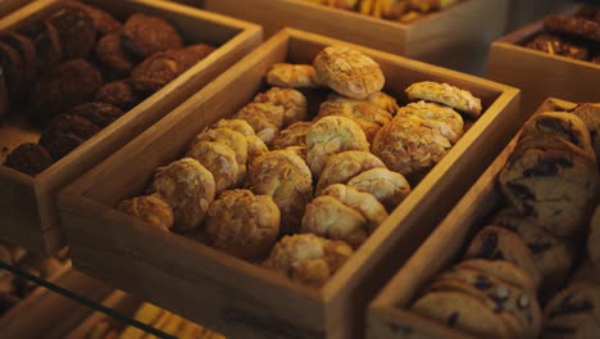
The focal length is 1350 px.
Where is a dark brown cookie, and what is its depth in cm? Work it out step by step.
Position in the image: (63, 90)
Endpoints: (28, 114), (95, 68)
Size in the image = √((95 − 28)² + (114 − 68)²) = 81 px
True size ≈ 9.0 cm
Distance from the camera = focal length × true size ÷ size in the image = 1350 × 9.0 ÷ 81 = 150.0 cm
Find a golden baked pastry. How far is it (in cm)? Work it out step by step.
Position in the image: (308, 258)
Endpoints: (263, 263), (351, 254)
Size in the image = √((351 − 263)² + (263 − 254)²) = 88 px
True size ≈ 7.8 cm
Distance from the camera = focal length × true size ÷ size in the image = 1350 × 7.8 ÷ 88 = 119.7 cm
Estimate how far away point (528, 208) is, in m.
1.213
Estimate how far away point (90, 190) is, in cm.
126.7
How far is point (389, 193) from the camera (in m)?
1.259
